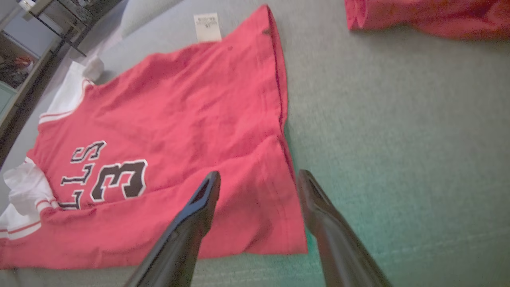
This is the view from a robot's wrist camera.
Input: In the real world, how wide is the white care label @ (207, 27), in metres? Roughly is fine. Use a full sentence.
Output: To fit around the white care label @ (207, 27), the fingers should spread 0.03 m.
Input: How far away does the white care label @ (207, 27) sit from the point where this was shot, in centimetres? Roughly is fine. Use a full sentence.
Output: The distance from the camera to the white care label @ (207, 27) is 22 cm.
